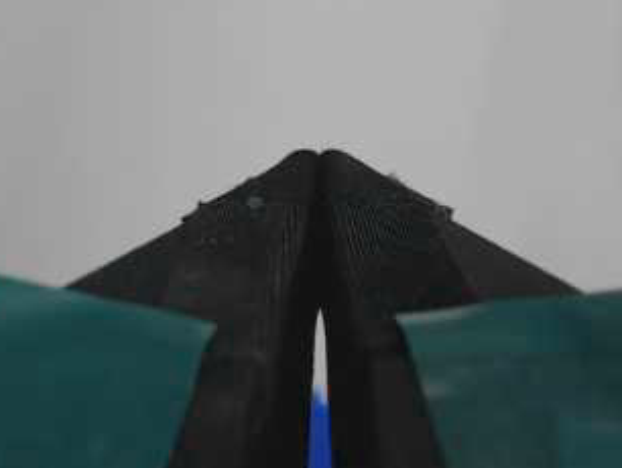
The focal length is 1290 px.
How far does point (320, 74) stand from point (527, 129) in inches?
2.13

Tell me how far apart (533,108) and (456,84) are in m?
0.021

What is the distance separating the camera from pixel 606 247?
0.313 metres

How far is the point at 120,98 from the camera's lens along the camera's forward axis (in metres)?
0.318

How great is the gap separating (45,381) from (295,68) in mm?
253

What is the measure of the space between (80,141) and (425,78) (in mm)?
89

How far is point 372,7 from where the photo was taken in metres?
0.339

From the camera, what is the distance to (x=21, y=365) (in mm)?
82

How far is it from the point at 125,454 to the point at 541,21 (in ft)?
0.939

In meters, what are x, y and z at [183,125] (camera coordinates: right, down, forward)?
(-0.031, -0.027, 0.317)

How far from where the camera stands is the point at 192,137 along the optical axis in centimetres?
31.5

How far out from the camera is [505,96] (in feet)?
1.085

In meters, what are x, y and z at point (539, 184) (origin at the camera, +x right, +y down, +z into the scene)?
(0.056, -0.012, 0.320)

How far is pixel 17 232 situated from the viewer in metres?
0.299

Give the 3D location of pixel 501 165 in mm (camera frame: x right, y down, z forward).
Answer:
(47, -17, 321)

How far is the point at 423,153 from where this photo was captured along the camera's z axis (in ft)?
1.050

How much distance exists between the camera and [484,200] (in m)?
0.316
